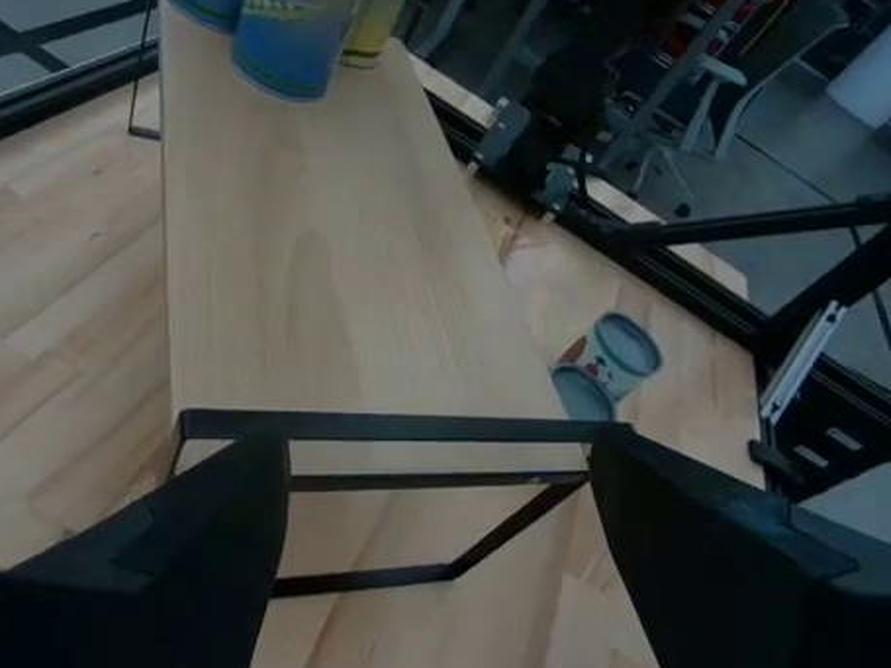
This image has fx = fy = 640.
[INFO] pre-approach TCP alignment for the blue can near (296, 20): 2.6 in to the left, 4.3 in up.
[INFO] end effector approach distance the blue can near (296, 20): 11.9 in.
[INFO] fingertip-to-grey-blue lid near (588, 402) lateral offset: 5.6 in to the right.
[INFO] the grey-blue lid near (588, 402) ahead of fingertips along the approach axis: 14.1 in.
